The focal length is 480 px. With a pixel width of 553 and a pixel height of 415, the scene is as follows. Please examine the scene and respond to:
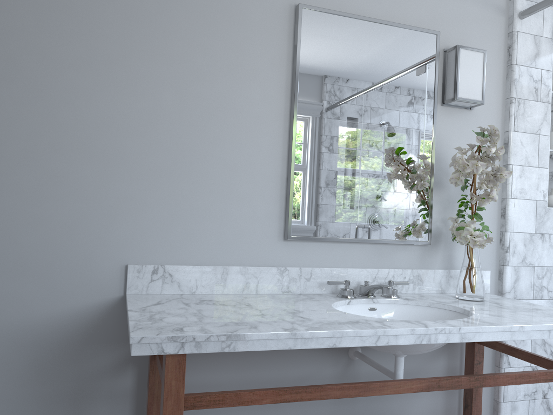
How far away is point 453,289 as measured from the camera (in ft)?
7.28

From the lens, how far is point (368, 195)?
2.07 metres

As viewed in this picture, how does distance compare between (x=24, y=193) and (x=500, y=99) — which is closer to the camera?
(x=24, y=193)

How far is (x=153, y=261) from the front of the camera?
5.96ft

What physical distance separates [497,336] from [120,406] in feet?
4.43

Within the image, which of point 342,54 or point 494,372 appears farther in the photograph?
point 494,372

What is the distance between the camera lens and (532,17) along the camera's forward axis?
5.82 m

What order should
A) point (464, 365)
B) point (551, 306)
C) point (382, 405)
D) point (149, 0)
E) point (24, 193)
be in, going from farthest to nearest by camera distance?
point (551, 306) > point (464, 365) > point (382, 405) > point (149, 0) > point (24, 193)

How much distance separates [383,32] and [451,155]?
64 cm

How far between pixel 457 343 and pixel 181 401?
4.88ft

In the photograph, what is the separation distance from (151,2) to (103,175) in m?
0.68

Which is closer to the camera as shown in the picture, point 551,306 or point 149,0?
point 149,0

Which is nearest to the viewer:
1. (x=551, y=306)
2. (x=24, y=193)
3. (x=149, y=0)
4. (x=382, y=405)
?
(x=24, y=193)

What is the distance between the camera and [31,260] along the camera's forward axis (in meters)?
1.69

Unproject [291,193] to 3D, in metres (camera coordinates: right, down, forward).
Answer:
(0.06, -0.06, 1.96)

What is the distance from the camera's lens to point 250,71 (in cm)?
194

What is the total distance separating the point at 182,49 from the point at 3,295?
1103 mm

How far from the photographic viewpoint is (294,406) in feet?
6.52

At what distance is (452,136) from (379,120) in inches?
16.0

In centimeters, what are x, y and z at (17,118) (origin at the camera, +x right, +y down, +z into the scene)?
(-91, -31, 167)

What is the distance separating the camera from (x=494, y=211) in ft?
7.61

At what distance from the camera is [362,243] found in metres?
2.09

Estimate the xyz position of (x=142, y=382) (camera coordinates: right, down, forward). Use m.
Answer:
(-0.50, 0.66, 1.80)
